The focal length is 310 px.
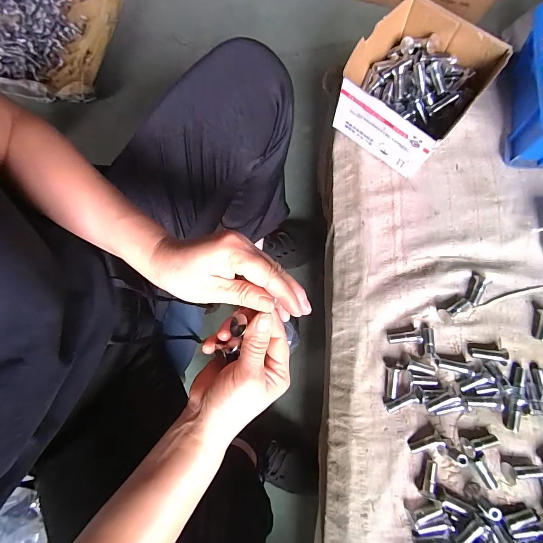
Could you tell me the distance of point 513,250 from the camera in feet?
1.252

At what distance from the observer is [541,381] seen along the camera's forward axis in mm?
342

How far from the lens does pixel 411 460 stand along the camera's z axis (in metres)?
0.340

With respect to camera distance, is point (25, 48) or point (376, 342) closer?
point (376, 342)

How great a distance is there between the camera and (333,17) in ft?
2.762

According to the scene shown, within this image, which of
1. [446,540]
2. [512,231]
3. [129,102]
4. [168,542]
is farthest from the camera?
[129,102]

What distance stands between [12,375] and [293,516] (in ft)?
2.107

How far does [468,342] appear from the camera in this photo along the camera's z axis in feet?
1.188

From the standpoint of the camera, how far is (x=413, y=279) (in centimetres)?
37.7

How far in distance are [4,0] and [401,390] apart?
147.3cm

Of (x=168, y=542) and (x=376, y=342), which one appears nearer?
(x=168, y=542)

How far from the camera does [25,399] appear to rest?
0.195 meters

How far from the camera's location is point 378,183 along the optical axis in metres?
0.407

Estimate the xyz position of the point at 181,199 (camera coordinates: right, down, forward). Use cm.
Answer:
(-11.8, -9.4, 40.4)

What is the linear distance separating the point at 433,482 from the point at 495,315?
7.86 inches

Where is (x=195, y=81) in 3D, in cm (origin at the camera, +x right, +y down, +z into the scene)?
(-9.1, -22.6, 36.7)

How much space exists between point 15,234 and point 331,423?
365 mm

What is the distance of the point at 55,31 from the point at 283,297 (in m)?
1.156

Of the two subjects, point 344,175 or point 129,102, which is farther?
point 129,102

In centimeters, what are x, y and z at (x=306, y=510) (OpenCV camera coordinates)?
(7.0, 48.1, 62.0)

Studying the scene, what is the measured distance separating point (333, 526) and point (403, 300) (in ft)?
0.896

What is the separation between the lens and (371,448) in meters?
0.344

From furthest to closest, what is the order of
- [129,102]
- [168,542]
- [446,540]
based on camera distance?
[129,102], [446,540], [168,542]
